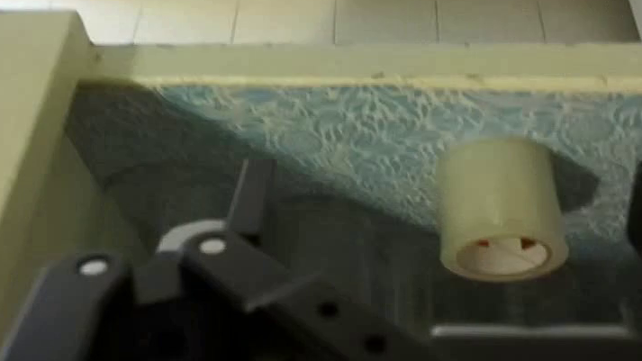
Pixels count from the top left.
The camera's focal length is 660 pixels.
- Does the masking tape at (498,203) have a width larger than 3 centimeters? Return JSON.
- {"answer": true}
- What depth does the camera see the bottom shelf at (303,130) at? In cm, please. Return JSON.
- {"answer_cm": 31.6}
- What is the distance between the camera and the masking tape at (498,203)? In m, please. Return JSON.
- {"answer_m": 0.305}
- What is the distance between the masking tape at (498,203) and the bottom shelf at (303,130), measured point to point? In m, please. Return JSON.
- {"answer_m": 0.097}
